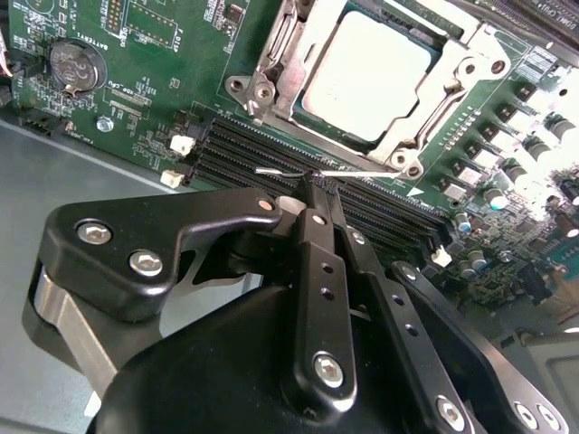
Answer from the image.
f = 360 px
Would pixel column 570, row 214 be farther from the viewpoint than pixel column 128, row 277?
yes

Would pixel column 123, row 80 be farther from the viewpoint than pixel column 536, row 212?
no

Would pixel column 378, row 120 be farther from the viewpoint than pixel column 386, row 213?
no

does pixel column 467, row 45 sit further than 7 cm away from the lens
yes

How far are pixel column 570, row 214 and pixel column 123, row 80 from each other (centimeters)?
23.3

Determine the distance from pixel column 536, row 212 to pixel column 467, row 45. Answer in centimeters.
10.2

